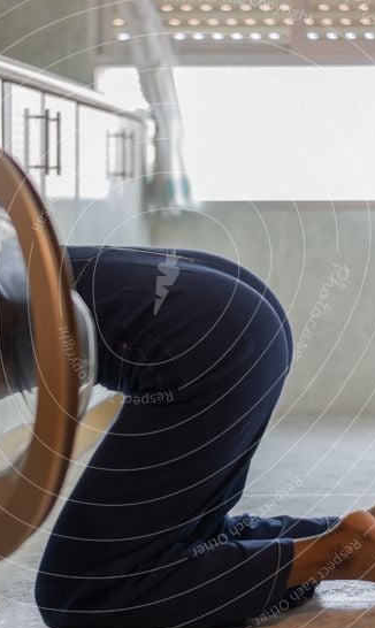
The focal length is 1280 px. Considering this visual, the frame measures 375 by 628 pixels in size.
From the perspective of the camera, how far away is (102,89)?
3.71 metres

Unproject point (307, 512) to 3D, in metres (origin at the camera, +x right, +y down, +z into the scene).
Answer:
(0.22, 0.36, 2.36)

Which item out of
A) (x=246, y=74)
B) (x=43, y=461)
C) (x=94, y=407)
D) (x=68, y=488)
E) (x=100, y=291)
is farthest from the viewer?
(x=246, y=74)

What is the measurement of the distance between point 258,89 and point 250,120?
10cm

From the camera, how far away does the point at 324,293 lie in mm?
3636

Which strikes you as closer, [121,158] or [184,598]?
[184,598]

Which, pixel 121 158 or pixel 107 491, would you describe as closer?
pixel 107 491

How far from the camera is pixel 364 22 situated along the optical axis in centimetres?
368

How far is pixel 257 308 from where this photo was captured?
1685 mm

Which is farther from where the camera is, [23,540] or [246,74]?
[246,74]

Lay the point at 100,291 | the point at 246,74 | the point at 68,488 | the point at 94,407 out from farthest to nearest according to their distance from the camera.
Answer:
the point at 246,74
the point at 94,407
the point at 68,488
the point at 100,291

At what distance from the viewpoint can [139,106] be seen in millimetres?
3695

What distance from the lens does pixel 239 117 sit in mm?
3890

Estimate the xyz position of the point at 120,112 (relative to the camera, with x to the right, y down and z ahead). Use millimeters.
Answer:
(-183, -549, 3476)

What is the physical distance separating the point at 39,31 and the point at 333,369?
130 cm

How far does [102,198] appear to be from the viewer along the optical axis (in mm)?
3288

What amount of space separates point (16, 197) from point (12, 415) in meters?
0.35

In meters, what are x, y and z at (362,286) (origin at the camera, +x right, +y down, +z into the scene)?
(0.49, -0.08, 3.61)

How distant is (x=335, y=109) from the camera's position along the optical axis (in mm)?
3812

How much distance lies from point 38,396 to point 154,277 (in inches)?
16.2

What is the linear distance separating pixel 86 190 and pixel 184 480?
1.55 m

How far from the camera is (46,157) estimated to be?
8.95ft

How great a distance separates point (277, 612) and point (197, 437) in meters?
0.30
